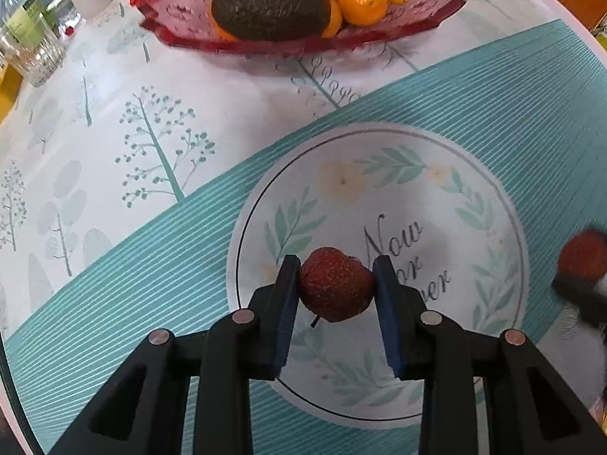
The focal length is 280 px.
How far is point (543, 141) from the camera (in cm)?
19.9
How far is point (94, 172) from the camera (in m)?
0.174
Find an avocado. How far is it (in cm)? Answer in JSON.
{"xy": [270, 8], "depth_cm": 13.3}
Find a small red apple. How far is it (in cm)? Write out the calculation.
Pixel: (336, 285)
Edge pixels: (309, 310), (359, 260)
Size in pixels = √((359 - 309)² + (310 - 260)²) = 71 px
True size ≈ 2.8 cm
Distance = focal length × true size / size in pixels = 280 × 2.8 / 71 = 11.0 cm
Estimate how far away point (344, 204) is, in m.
0.174
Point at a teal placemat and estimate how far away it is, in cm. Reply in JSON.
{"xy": [541, 102], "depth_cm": 21.5}
